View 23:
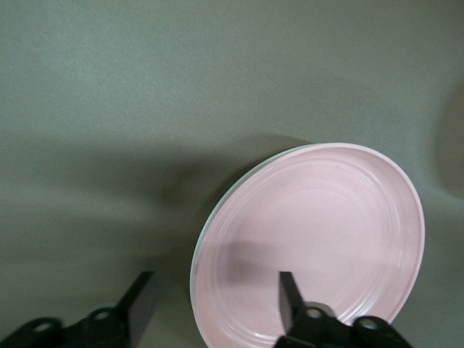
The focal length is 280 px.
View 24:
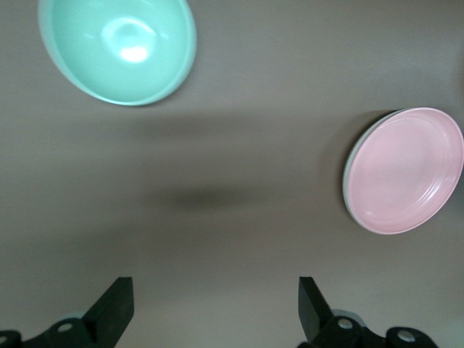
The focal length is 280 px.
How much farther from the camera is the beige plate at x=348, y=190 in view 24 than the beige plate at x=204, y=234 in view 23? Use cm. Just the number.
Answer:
21.5
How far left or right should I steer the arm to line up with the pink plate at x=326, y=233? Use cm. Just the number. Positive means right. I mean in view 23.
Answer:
+8.9
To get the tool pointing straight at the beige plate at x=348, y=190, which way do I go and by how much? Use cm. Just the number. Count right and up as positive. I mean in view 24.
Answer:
+17.8, +2.1
